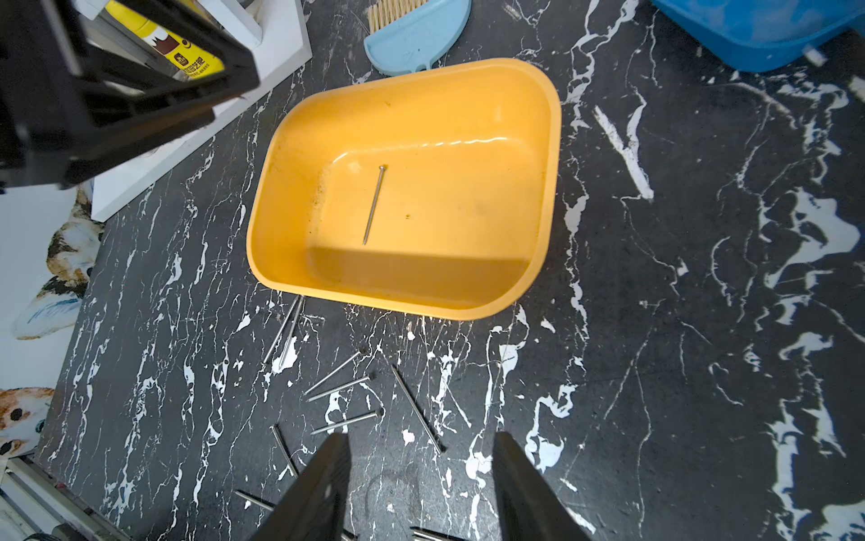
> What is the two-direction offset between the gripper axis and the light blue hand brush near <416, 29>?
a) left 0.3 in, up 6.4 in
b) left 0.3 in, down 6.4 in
a)
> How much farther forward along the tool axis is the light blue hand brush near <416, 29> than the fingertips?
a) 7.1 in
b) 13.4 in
b)
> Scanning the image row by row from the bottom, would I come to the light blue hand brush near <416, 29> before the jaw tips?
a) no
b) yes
a)
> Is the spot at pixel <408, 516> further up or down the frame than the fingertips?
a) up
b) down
b)
